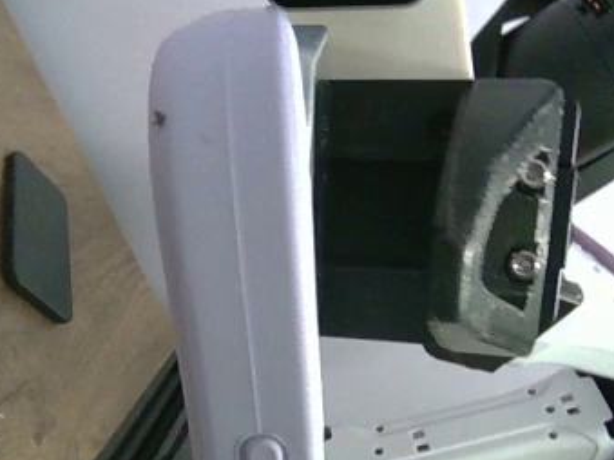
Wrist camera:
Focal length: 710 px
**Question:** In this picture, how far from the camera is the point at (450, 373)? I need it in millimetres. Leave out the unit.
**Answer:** 801

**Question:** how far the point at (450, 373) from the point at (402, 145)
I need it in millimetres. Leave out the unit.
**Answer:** 654

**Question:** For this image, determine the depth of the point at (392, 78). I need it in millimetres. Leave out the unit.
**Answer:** 194

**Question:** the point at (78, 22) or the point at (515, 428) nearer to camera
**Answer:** point at (515, 428)

